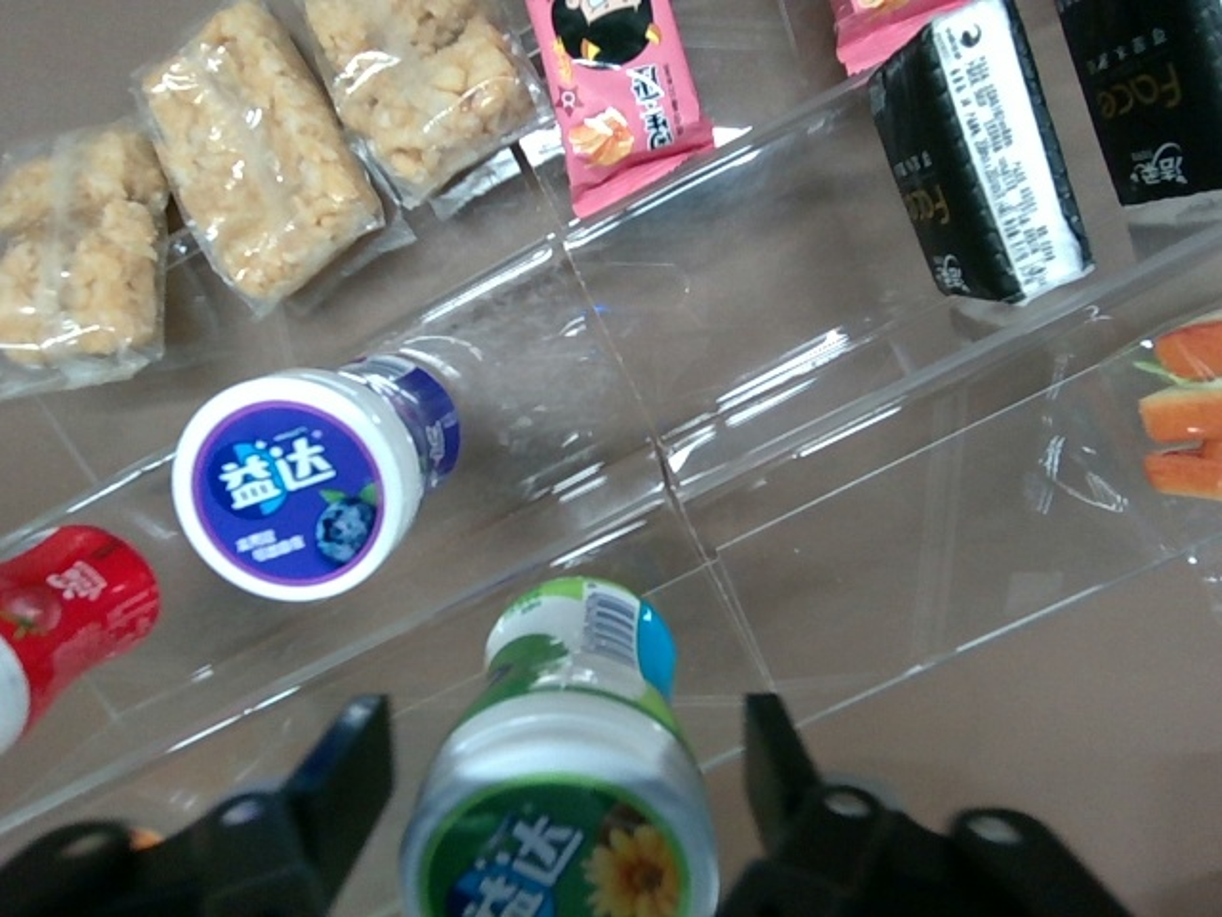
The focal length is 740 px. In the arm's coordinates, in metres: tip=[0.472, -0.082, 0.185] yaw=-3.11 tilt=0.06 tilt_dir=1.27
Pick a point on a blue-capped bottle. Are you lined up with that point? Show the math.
Blue-capped bottle: pixel (308, 482)
Where the gripper would land: (573, 712)
Gap right in the picture ≈ -0.063 m
Gap up in the picture ≈ 0.046 m
Picture right, in the arm's axes = (cos(yaw), sin(yaw)) = (cos(-3.11), sin(-3.11)) = (-1.000, -0.032)
Picture up, in the arm's axes = (-sin(yaw), cos(yaw)) = (0.032, -1.000)
Move = gap right × picture right + gap up × picture up = -0.063 × (-1.000, -0.032) + 0.046 × (0.032, -1.000) = (0.064, -0.044) m
Target = tip + move = (0.472, -0.082) + (0.064, -0.044) = (0.536, -0.126) m
Length of the move = √(0.064² + (-0.044)²) = 0.078 m
Lined up (within 0.02 m)? 0.078 ≥ 0.02, so no
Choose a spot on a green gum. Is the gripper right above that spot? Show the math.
Green gum: pixel (560, 803)
Where the gripper would land: (573, 712)
Gap right in the picture ≈ 0.001 m
Gap up in the picture ≈ 0.005 m (measured in the arm's xy plane; from this camera angle, the point appears below the landing spot)
Picture right, in the arm's axes = (cos(yaw), sin(yaw)) = (cos(-3.11), sin(-3.11)) = (-1.000, -0.032)
Picture up, in the arm's axes = (-sin(yaw), cos(yaw)) = (0.032, -1.000)
Move = gap right × picture right + gap up × picture up = 0.001 × (-1.000, -0.032) + 0.005 × (0.032, -1.000) = (-0.001, -0.005) m
Target = tip + move = (0.472, -0.082) + (-0.001, -0.005) = (0.471, -0.087) m
Length of the move = √((-0.001)² + (-0.005)²) = 0.005 m
Lined up (within 0.02 m)? 0.005 < 0.02, so yes
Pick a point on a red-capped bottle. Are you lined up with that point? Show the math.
Red-capped bottle: pixel (67, 602)
Where the gripper would land: (573, 712)
Gap right in the picture ≈ -0.161 m
Gap up in the picture ≈ 0.000 m
Picture right, in the arm's axes = (cos(yaw), sin(yaw)) = (cos(-3.11), sin(-3.11)) = (-1.000, -0.032)
Picture up, in the arm's axes = (-sin(yaw), cos(yaw)) = (0.032, -1.000)
Move = gap right × picture right + gap up × picture up = -0.161 × (-1.000, -0.032) + 0.000 × (0.032, -1.000) = (0.161, 0.005) m
Target = tip + move = (0.472, -0.082) + (0.161, 0.005) = (0.633, -0.077) m
Length of the move = √(0.161² + 0.005²) = 0.161 m
Lined up (within 0.02 m)? 0.161 ≥ 0.02, so no
